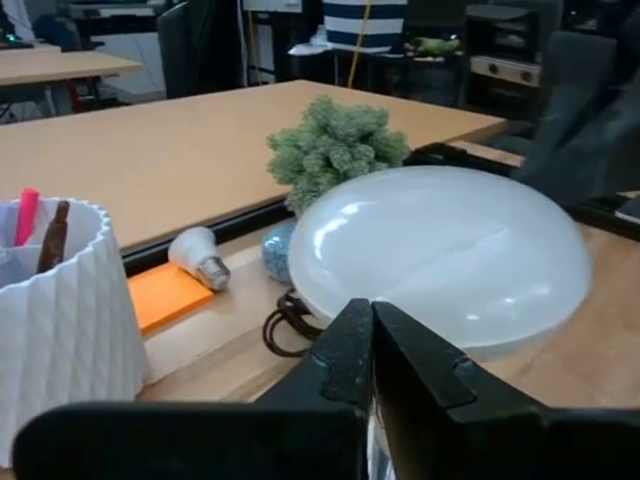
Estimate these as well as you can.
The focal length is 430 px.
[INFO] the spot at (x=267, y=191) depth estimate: 61.3 cm
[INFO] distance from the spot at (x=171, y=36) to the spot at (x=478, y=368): 189.2 cm
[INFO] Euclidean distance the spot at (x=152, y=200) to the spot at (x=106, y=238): 36.2 cm
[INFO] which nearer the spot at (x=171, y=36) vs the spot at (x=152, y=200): the spot at (x=152, y=200)
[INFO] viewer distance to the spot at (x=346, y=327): 8.6 cm
